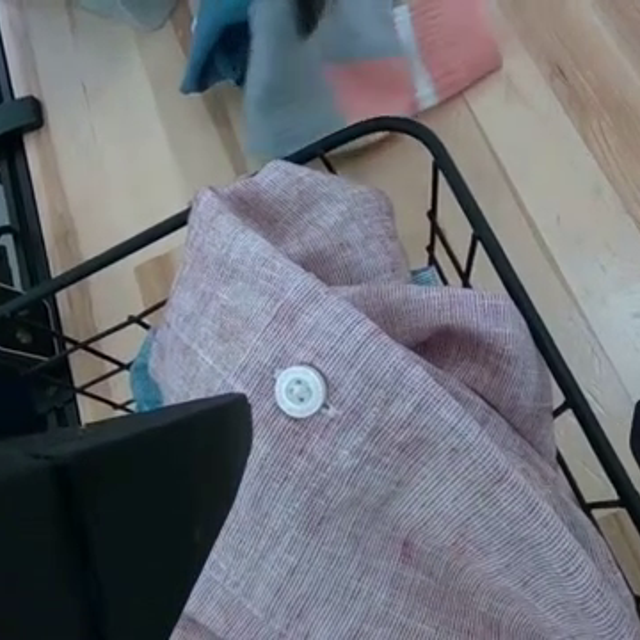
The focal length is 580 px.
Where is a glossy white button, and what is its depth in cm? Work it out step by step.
Location: (301, 384)
Endpoints: (276, 392), (326, 392)
Span in the image = 326 - 276 = 50 px
Real span ≈ 1.3 cm
Distance = focal length · real span / span in the image = 580 · 1.3 / 50 = 15.1 cm
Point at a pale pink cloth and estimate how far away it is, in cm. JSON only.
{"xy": [408, 532], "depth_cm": 15.0}
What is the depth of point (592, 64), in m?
0.325
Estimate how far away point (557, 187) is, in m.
0.311
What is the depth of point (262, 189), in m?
0.182
